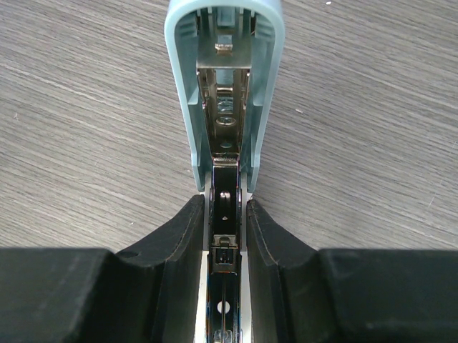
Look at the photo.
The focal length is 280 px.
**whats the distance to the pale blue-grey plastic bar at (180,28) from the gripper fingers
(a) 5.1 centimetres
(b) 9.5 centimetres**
(b)

